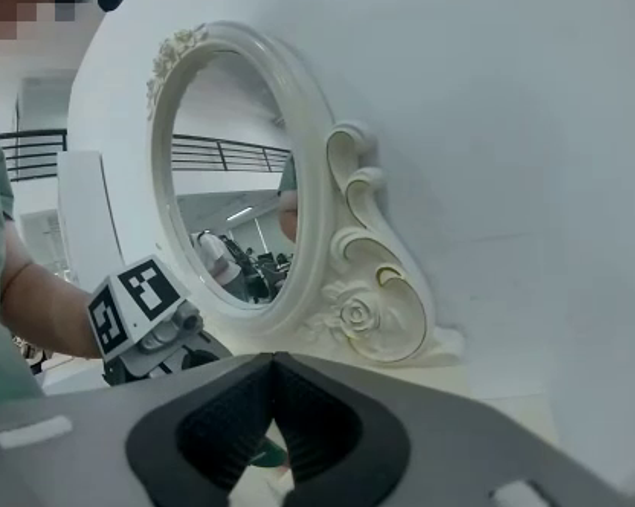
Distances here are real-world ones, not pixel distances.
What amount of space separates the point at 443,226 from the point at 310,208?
0.17 metres

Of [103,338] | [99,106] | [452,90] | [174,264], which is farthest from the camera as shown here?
[99,106]

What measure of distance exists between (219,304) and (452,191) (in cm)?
50.6

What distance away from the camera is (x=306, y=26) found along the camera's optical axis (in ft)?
0.86

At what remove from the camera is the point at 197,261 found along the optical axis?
21.91 inches

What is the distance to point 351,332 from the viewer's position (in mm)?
316

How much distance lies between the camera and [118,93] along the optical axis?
24.83 inches

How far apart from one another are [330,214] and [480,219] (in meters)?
0.18

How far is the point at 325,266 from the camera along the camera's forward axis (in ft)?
1.04

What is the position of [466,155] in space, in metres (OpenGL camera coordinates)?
(0.177, 0.110, -0.240)

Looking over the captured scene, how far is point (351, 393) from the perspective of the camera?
0.08 meters

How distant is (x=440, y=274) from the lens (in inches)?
11.43

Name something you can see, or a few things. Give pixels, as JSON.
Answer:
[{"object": "oval mirror", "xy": [229, 187]}]

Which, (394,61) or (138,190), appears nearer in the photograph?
(394,61)

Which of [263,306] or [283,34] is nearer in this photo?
[283,34]

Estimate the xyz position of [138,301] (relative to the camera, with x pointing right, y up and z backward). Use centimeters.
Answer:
(-15.1, -4.4, -16.0)

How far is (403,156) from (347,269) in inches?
6.34

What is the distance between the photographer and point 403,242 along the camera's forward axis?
11.85 inches
